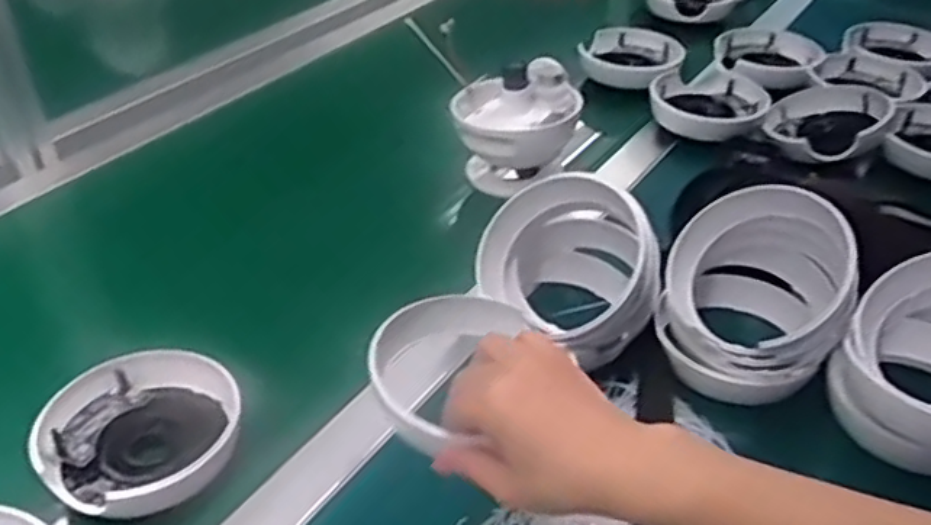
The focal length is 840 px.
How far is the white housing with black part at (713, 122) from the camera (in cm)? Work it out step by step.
Edges: (649, 102), (772, 102)
Real size ≈ 12.7 cm
Apparent size = 772 − 649 = 123 px
Distance = focal length × real size / apparent size = 840 × 12.7 / 123 = 86.7 cm
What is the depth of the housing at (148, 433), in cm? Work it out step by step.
Edges: (29, 433), (239, 433)
Real size ≈ 12.9 cm
Apparent size = 239 − 29 = 210 px
Distance = focal length × real size / apparent size = 840 × 12.9 / 210 = 51.6 cm
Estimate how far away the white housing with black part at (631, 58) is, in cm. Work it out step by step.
Edges: (579, 58), (685, 58)
Real size ≈ 12.4 cm
Apparent size = 685 − 579 = 106 px
Distance = focal length × real size / apparent size = 840 × 12.4 / 106 = 98.3 cm
